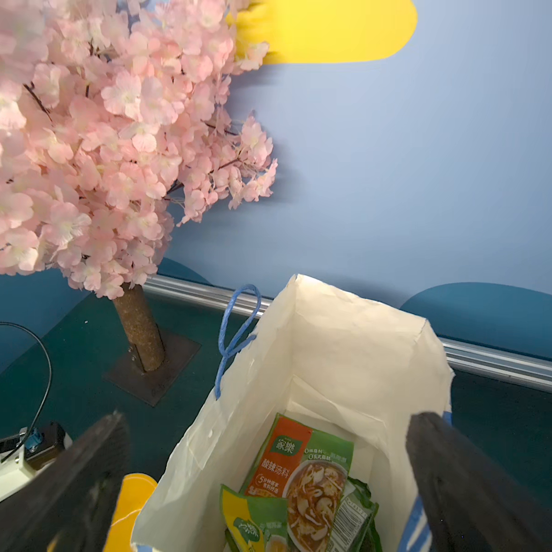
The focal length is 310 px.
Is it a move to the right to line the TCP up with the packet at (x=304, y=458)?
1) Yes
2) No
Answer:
1
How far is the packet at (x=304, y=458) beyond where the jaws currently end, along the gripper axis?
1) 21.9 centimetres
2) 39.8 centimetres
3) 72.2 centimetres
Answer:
1
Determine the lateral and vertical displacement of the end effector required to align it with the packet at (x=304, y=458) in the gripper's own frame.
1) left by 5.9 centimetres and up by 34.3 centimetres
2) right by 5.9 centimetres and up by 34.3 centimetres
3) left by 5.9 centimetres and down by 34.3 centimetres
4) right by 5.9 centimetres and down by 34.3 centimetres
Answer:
4
